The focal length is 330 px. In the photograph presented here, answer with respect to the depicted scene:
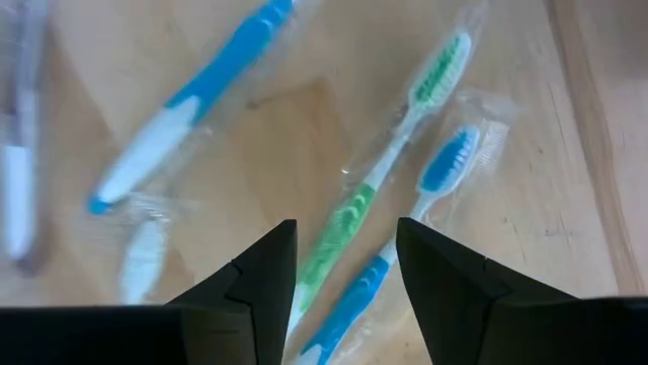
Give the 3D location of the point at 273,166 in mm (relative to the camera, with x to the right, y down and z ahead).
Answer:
(-20, -5, 138)

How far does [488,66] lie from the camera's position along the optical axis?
128mm

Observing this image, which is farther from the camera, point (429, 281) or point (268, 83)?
point (268, 83)

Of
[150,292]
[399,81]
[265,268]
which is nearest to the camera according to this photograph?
[265,268]

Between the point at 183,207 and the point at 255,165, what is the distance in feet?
0.120

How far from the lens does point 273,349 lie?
0.076 meters

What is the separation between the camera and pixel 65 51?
127mm

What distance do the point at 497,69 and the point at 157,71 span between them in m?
0.133

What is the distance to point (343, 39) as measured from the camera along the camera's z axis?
0.126 meters

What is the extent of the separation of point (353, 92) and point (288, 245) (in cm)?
7.0

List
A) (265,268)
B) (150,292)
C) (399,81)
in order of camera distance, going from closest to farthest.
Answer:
1. (265,268)
2. (399,81)
3. (150,292)

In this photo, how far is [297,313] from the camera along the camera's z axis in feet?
0.507

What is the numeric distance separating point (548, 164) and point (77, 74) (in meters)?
0.195

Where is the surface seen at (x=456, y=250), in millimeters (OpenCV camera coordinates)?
(33, 17, 80)

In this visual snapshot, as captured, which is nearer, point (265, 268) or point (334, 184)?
point (265, 268)

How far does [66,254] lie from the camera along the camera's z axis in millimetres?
146

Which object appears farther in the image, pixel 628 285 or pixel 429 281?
pixel 628 285

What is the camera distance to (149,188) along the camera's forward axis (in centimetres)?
13.9

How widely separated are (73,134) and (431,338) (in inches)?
5.96

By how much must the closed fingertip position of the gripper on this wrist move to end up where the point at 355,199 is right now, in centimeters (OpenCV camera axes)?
(0.4, -1.0, 3.1)

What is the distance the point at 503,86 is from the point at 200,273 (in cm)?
15.1

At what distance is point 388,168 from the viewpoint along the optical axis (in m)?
0.138

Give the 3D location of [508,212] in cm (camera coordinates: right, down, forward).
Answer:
(8.1, 1.4, 14.3)

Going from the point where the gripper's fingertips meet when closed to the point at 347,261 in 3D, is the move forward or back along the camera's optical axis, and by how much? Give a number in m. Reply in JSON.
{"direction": "forward", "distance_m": 0.039}

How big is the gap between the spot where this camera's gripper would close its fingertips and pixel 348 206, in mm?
32

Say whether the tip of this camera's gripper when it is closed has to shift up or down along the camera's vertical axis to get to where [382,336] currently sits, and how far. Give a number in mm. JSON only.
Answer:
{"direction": "down", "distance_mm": 57}

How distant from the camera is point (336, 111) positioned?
0.434 ft
